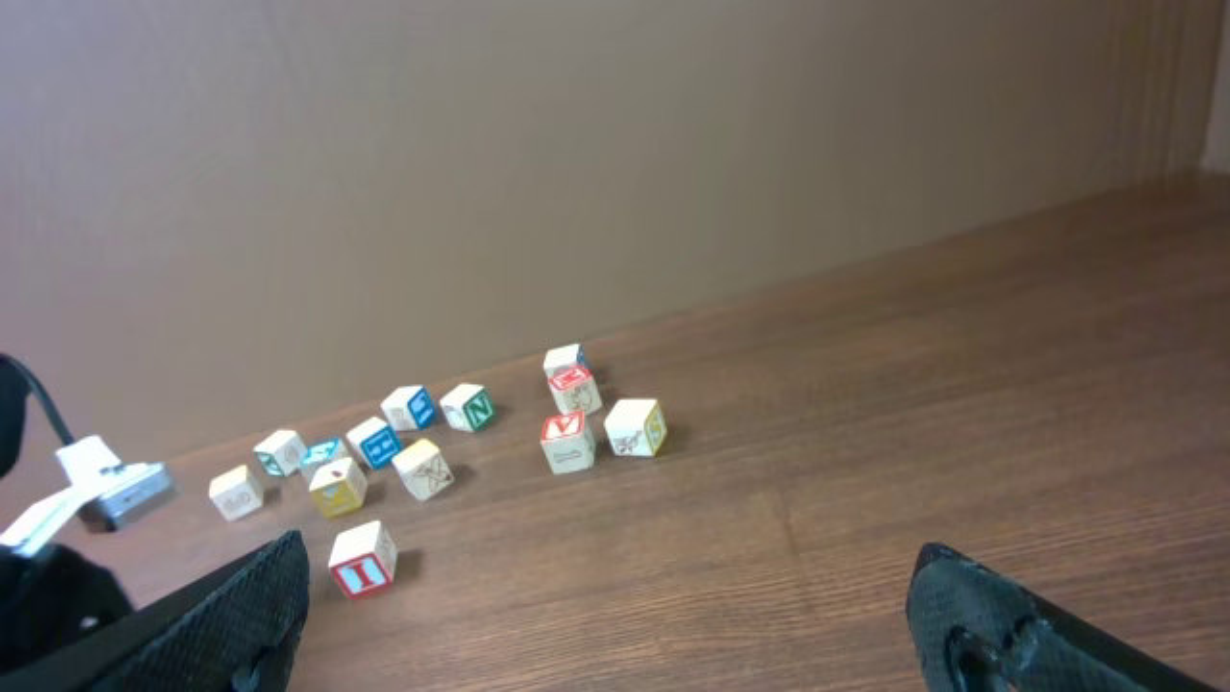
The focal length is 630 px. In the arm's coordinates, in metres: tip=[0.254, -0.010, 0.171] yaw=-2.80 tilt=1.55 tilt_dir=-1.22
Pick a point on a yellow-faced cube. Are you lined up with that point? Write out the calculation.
Yellow-faced cube: pixel (339, 483)
Going straight down, the gripper lands: below the image
Gap right in the image ≈ -0.264 m
Gap up in the image ≈ 0.309 m
Image right, in the arm's axes = (cos(yaw), sin(yaw)) = (cos(-2.80), sin(-2.80)) = (-0.942, -0.335)
Image up, in the arm's axes = (-sin(yaw), cos(yaw)) = (0.335, -0.942)
Move = gap right * image right + gap up * image up = -0.264 * (-0.942, -0.335) + 0.309 * (0.335, -0.942) = (0.352, -0.203) m
Target = tip + move = (0.254, -0.010) + (0.352, -0.203) = (0.606, -0.213) m
Length of the move = sqrt(0.352^2 + (-0.203)^2) = 0.406 m
Lined up (within 0.02 m)? 0.406 >= 0.02, so no
